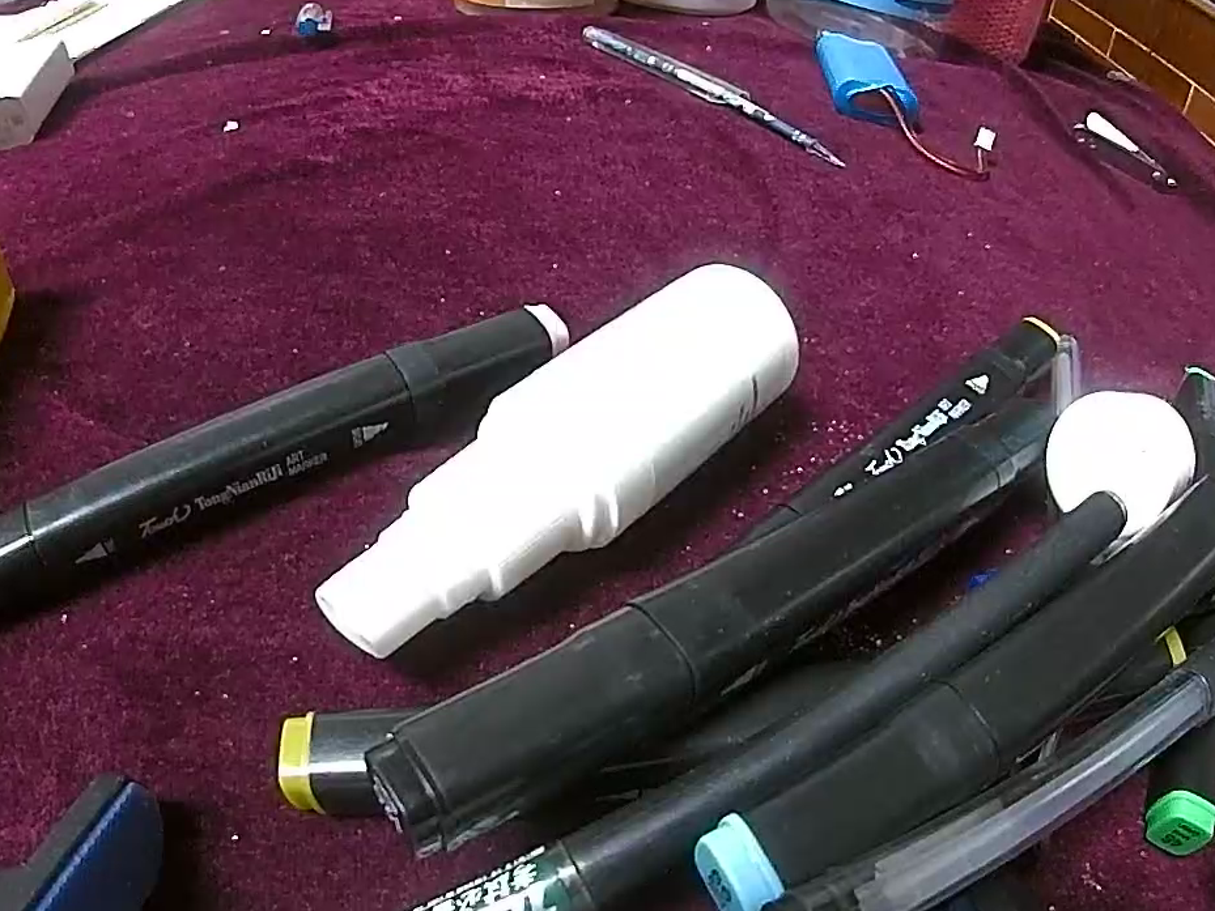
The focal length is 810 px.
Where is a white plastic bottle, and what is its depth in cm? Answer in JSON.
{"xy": [602, 430], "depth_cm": 12.1}
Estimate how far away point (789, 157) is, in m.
0.229
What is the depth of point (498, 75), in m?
0.267
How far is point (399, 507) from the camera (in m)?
0.143
